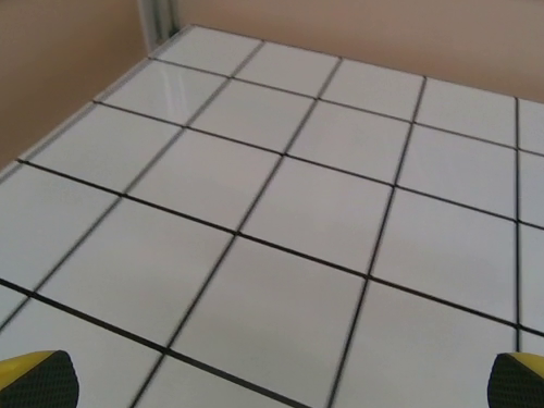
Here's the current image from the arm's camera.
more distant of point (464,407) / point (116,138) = point (116,138)
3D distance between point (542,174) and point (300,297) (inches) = 10.1
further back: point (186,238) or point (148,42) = point (148,42)
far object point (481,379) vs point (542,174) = point (542,174)
